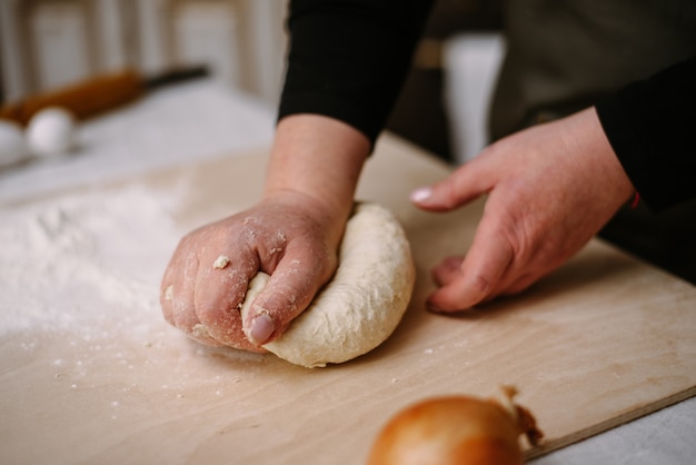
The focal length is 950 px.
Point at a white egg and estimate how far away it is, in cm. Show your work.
Pixel: (51, 132)
Endpoints: (31, 150), (71, 114)
Size in pixels = √((71 − 31)² + (150 − 114)²) = 54 px
Actual size ≈ 5.0 cm
Depth = focal length × actual size ÷ size in pixels = 950 × 5.0 ÷ 54 = 88.0 cm
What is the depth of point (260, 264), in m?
0.503
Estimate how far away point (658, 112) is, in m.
0.508
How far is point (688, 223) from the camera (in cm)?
65.0
